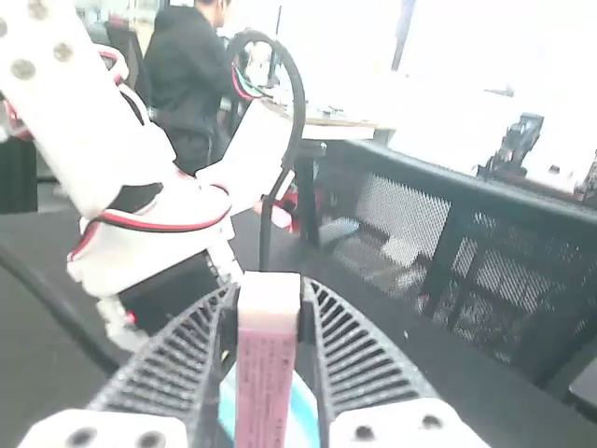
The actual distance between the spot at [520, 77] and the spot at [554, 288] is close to 66.1 in.
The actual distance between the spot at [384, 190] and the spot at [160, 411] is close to 19.4 in.
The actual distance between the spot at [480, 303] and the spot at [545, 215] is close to 5.4 in.
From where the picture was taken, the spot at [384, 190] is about 21.5 in away.
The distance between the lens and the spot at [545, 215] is 16.7 in.
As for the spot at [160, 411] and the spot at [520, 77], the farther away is the spot at [520, 77].
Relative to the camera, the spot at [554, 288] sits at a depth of 17.9 in.
